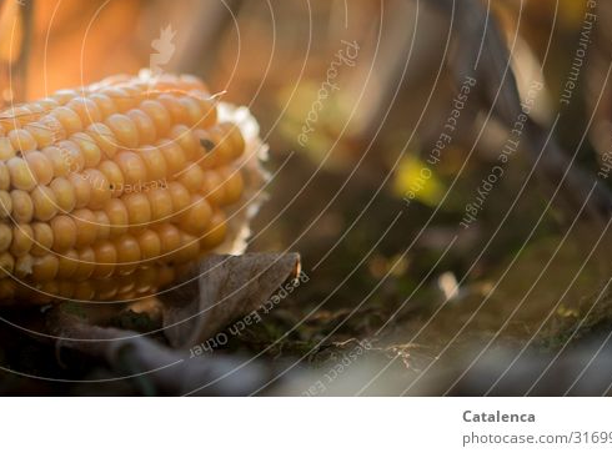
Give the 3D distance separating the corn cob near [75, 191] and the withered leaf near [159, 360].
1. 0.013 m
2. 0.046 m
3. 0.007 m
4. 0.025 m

2

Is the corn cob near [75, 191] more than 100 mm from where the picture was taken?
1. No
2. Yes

2

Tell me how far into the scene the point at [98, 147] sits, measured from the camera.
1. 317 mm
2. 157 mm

1

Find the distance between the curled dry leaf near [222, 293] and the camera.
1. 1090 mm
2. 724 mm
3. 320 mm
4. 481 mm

3

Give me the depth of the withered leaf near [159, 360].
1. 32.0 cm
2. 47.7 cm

1

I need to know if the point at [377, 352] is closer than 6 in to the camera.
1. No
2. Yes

1

